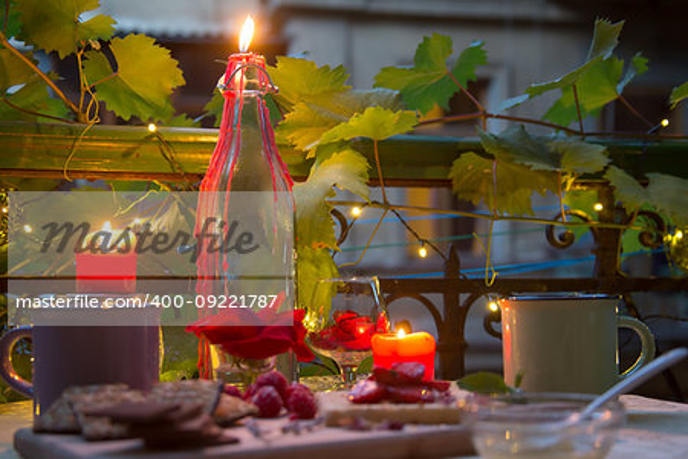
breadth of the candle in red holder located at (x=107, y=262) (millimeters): 50
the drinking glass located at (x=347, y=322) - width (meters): 0.065
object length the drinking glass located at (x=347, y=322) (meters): 0.092
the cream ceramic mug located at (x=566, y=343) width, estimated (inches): 2.9
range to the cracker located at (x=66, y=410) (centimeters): 83.9
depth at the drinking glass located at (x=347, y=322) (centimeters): 105.1
